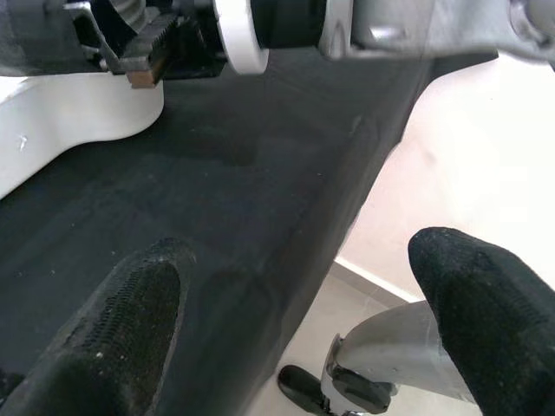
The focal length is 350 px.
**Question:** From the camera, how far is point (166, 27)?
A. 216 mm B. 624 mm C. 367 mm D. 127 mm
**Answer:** D

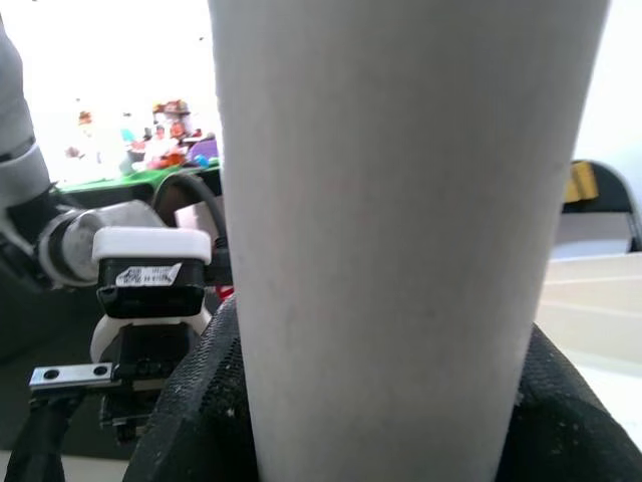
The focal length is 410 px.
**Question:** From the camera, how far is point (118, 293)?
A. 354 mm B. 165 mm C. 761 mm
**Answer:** B

